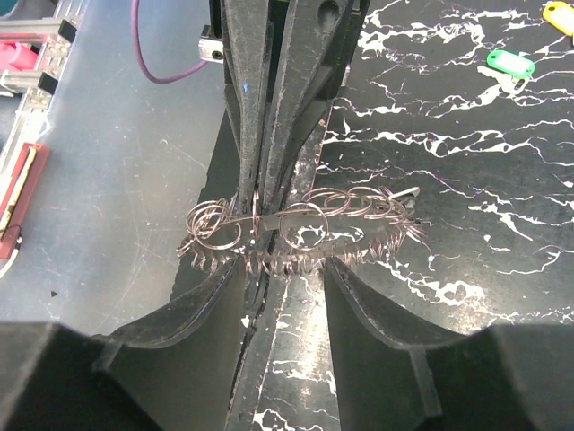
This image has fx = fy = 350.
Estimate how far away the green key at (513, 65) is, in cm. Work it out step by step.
Actual size ~ 4.9 cm
Endpoints: (488, 56), (532, 72)
Size in pixels = sqrt((532 - 488)**2 + (72 - 56)**2) = 47 px
Distance from the camera = focal length * actual size / size in pixels = 350 * 4.9 / 47 = 36.5 cm
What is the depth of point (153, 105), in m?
0.55
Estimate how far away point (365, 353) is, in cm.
7.4
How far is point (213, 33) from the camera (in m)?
0.18
